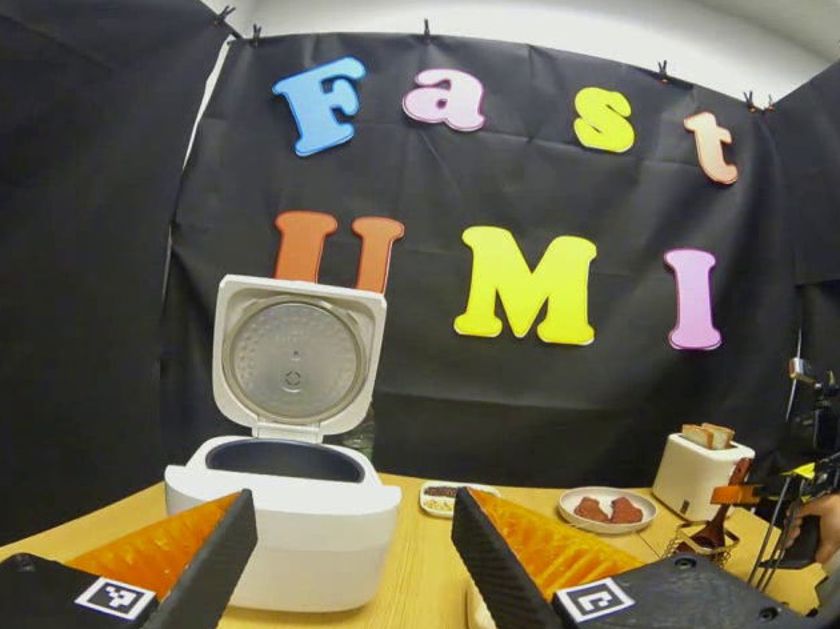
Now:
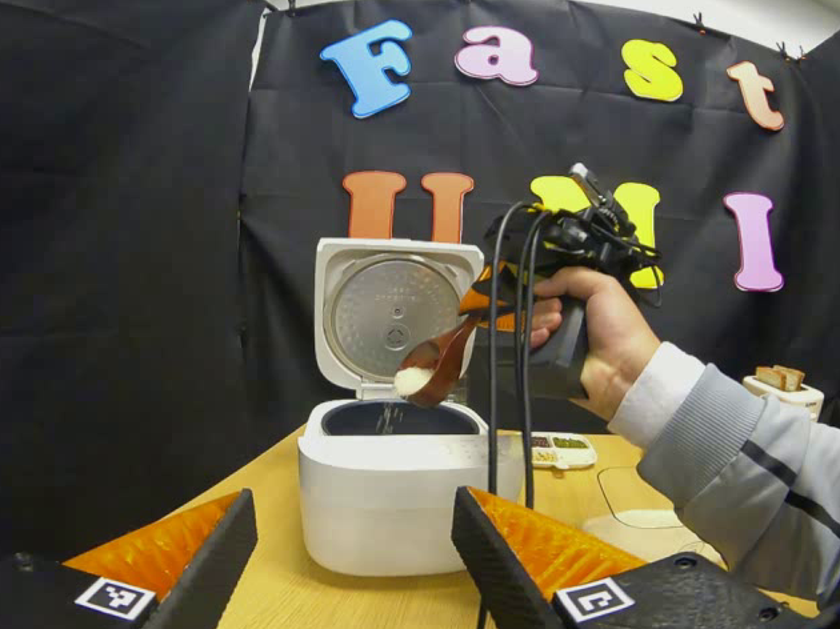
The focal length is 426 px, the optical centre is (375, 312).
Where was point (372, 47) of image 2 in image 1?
[324, 84]
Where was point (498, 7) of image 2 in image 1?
[456, 49]
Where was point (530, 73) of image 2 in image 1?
[476, 119]
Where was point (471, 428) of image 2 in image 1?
[356, 474]
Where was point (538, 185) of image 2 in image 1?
[469, 235]
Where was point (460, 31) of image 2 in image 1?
[414, 72]
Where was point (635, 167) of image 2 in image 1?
[573, 220]
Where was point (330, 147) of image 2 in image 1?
[267, 183]
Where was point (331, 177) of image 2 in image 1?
[265, 214]
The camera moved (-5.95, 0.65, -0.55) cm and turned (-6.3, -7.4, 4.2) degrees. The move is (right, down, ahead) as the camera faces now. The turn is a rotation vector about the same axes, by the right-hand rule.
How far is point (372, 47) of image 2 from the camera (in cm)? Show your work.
Same point in image 1: (324, 84)
Lens distortion: too large to triangulate
Depth by eye ≈ 97.3 cm
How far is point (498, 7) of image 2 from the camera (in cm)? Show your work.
Same point in image 1: (456, 49)
Lens distortion: too large to triangulate
Depth by eye ≈ 87.7 cm
